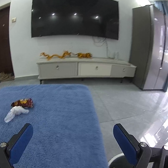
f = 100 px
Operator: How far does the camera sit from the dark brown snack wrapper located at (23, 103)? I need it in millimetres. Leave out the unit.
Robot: 324
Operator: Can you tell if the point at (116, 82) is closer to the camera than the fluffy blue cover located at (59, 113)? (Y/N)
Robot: N
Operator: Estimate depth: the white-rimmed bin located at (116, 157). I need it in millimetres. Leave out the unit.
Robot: 353
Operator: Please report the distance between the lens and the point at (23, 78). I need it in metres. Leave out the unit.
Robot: 1.659
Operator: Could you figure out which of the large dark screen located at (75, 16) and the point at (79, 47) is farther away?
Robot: point at (79, 47)
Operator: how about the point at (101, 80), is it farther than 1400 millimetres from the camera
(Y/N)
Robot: Y
